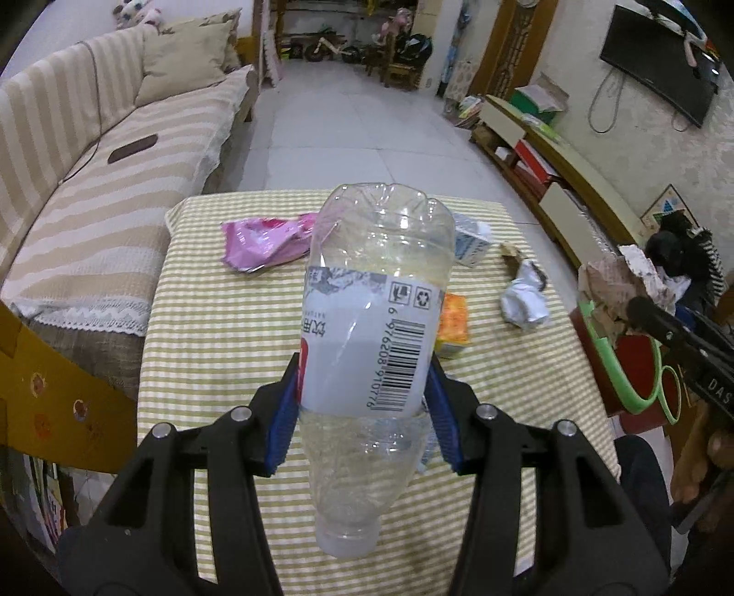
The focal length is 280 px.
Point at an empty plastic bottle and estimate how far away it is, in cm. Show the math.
Location: (376, 321)
Edges: (299, 362), (426, 378)
Span in the image = √((426 − 299)² + (378 − 362)²) = 128 px
Physical span ≈ 4.7 cm
Depth = focal length × physical span / span in the image = 280 × 4.7 / 128 = 10.3 cm
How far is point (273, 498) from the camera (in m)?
0.175
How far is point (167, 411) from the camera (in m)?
0.194
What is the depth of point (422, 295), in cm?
9.7
